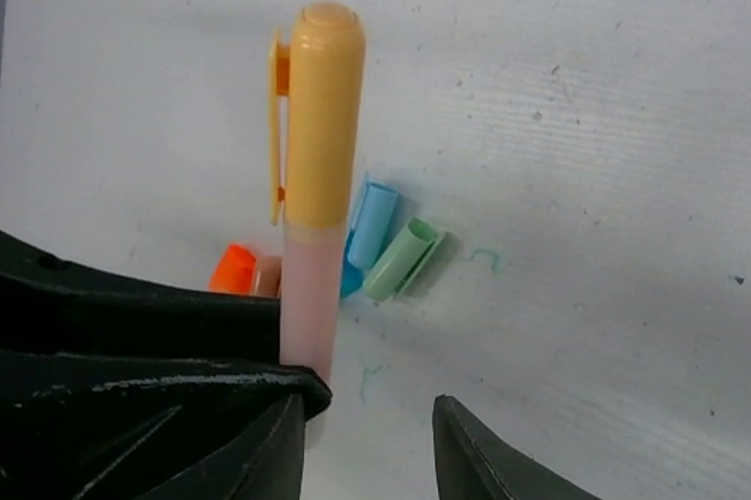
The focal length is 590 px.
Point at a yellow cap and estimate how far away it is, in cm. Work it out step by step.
Pixel: (319, 70)
Edges: (302, 224), (322, 4)
Size in pixels = √((322 − 302)² + (224 − 4)²) = 221 px
Actual size ≈ 4.4 cm
Depth = focal length × actual size ÷ size in pixels = 590 × 4.4 ÷ 221 = 11.7 cm
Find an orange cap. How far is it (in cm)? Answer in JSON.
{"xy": [232, 277], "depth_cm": 34.3}
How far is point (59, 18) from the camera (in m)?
0.482
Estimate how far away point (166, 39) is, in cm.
39.3
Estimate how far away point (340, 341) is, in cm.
31.7
